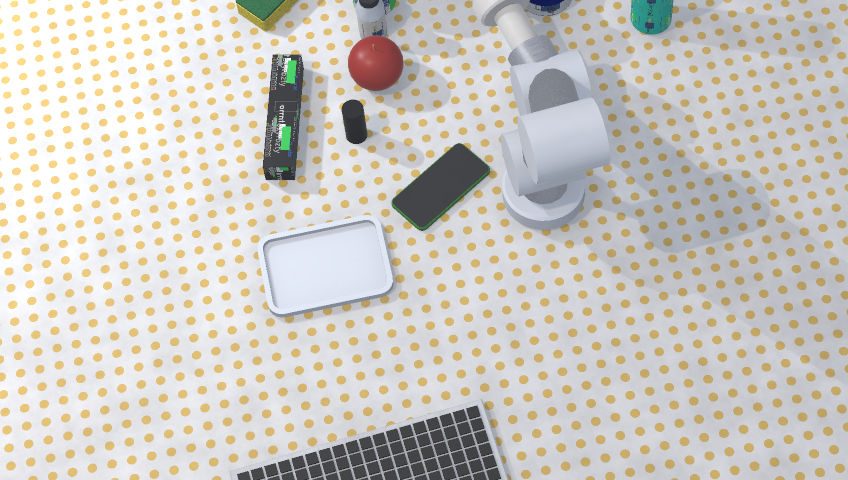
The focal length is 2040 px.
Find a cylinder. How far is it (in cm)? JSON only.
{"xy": [354, 121], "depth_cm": 296.1}
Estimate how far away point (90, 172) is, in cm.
301.9
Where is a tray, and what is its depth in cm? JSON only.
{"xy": [325, 266], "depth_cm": 292.0}
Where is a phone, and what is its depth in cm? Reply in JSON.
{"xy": [440, 186], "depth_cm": 296.5}
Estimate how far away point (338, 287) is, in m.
2.903
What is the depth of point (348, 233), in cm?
294.3
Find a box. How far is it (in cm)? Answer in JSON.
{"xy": [283, 117], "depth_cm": 300.0}
